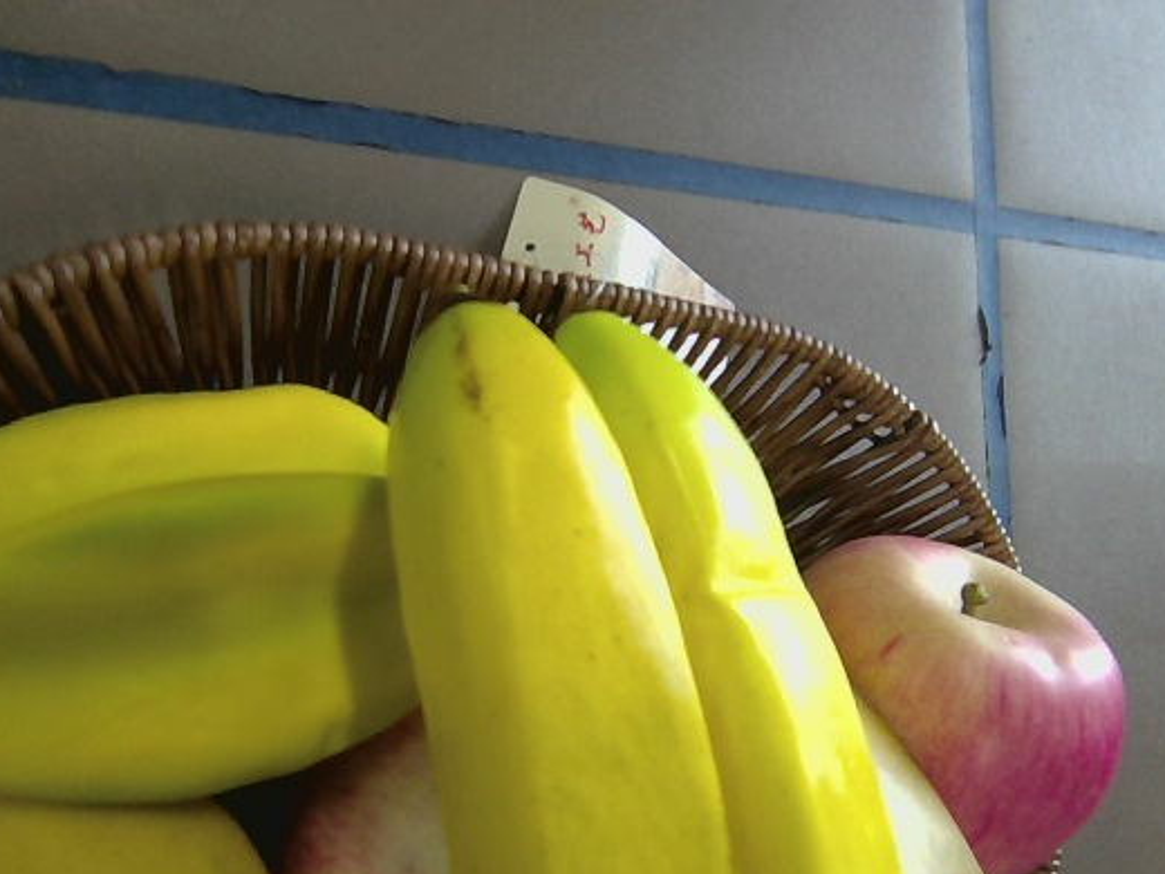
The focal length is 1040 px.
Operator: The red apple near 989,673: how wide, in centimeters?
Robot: 7
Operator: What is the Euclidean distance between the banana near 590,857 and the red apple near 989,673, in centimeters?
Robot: 13
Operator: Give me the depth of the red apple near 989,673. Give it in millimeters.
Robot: 210
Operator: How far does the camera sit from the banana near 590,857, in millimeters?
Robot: 121
